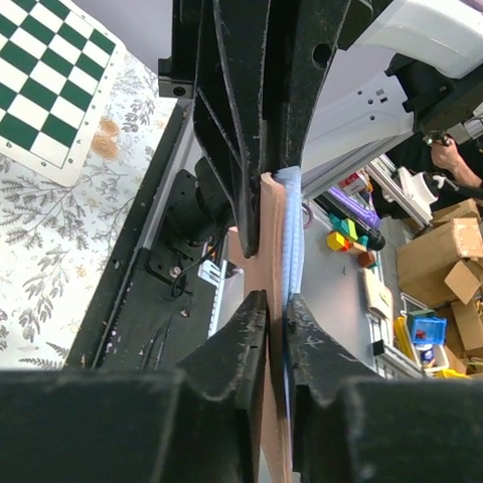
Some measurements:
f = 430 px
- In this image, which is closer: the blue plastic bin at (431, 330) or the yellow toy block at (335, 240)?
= yellow toy block
